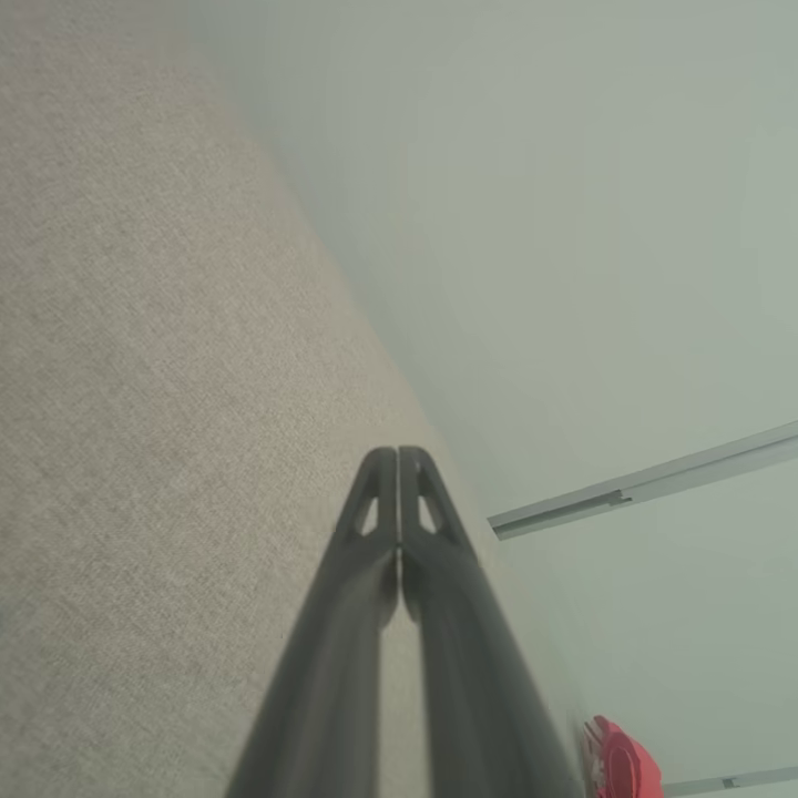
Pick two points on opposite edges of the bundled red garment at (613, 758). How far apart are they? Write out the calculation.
Physical size ≈ 5.3 cm
Endpoints: (594, 762), (648, 753)
Apparent size = √((648 − 594)² + (762 − 753)²) = 55 px
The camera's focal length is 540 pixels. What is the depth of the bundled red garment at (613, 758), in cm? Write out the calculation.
Distance = focal length × physical size / apparent size = 540 × 5.3 / 55 = 52.0 cm
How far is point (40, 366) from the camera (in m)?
0.164
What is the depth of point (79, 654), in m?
0.147
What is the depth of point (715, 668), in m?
1.117
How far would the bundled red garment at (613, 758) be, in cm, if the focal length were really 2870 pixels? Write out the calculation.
Distance = focal length × physical size / apparent size = 2870 × 5.3 / 55 = 276.6 cm
